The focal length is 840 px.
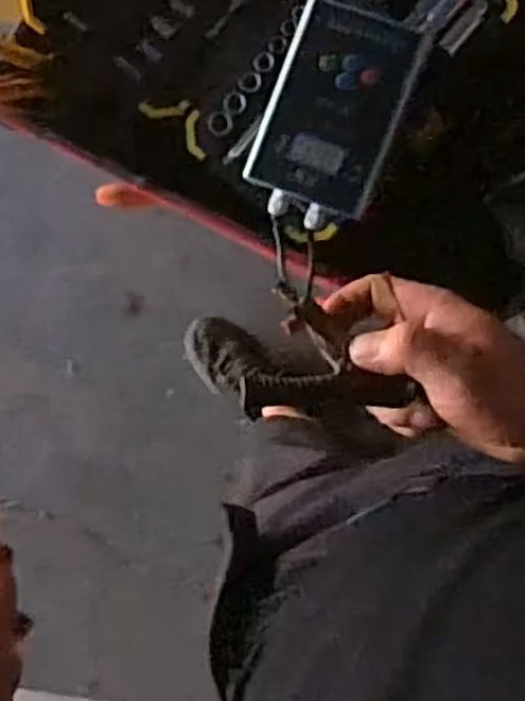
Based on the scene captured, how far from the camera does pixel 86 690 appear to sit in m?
1.489

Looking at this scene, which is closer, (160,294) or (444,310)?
(444,310)

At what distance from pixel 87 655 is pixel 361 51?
1.220m

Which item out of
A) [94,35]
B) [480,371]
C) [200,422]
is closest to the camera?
[480,371]

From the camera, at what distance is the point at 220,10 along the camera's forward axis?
64.5 centimetres

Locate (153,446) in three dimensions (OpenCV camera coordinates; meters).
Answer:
(-0.188, 0.162, 1.482)

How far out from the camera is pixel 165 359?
1468 mm

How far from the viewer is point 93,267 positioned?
1.482 m

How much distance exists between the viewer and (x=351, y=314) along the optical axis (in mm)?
444

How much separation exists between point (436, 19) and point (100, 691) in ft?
4.143

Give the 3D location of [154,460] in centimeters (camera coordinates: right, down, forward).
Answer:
(-18.6, 18.5, 148.5)

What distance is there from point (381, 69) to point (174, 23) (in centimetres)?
18.0

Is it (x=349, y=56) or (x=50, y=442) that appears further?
(x=50, y=442)

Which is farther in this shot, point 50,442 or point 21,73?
point 50,442

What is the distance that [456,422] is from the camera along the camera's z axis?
411 mm

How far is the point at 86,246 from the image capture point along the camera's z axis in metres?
1.474

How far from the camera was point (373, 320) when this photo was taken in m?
0.442

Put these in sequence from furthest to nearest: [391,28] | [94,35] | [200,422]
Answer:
[200,422]
[94,35]
[391,28]

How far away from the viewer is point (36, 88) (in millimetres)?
662

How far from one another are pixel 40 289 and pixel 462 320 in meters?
1.196

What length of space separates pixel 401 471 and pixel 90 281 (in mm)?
1004

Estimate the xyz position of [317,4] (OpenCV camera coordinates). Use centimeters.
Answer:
(3.9, -24.8, 57.9)

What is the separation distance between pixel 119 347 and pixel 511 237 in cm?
95.8
